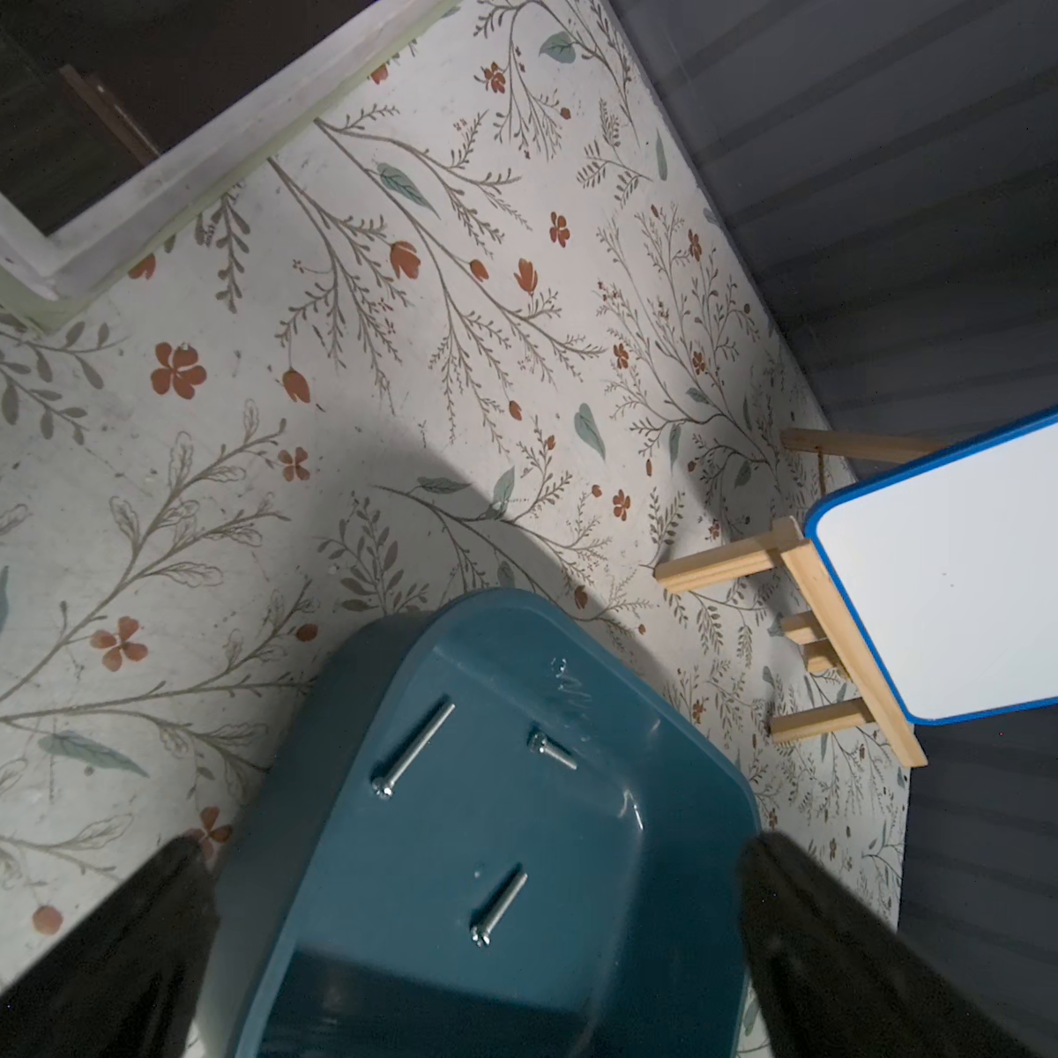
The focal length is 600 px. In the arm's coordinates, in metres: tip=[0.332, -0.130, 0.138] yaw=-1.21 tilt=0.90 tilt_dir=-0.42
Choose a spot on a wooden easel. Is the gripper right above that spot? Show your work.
Wooden easel: at (826, 633)
Where the gripper would land: (211, 739)
Error right in the image ~ 0.288 m
Error up in the image ~ 0.025 m
Image right, in the arm's axes = (cos(yaw), sin(yaw)) = (cos(-1.21), sin(-1.21)) = (0.353, -0.936)
Image up, in the arm's axes = (-sin(yaw), cos(yaw)) = (0.936, 0.353)
Move = error right * image right + error up * image up = 0.288 * (0.353, -0.936) + 0.025 * (0.936, 0.353) = (0.125, -0.261) m
New position = tip + move = (0.332, -0.130) + (0.125, -0.261) = (0.457, -0.391) m
Distance to move = sqrt(0.125**2 + (-0.261)**2) = 0.289 m
Lined up (within 0.02 m)? 0.289 >= 0.02, so no
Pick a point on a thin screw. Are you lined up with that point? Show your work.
Thin screw: at (444, 711)
Where the gripper would land: (211, 739)
Error right in the image ~ 0.088 m
Error up in the image ~ -0.001 m
Image right, in the arm's axes = (cos(yaw), sin(yaw)) = (cos(-1.21), sin(-1.21)) = (0.353, -0.936)
Image up, in the arm's axes = (-sin(yaw), cos(yaw)) = (0.936, 0.353)
Move = error right * image right + error up * image up = 0.088 * (0.353, -0.936) + (-0.001) * (0.936, 0.353) = (0.030, -0.083) m
New position = tip + move = (0.332, -0.130) + (0.030, -0.083) = (0.362, -0.213) m
Distance to move = sqrt(0.030**2 + (-0.083)**2) = 0.088 m
Lined up (within 0.02 m)? 0.088 >= 0.02, so no
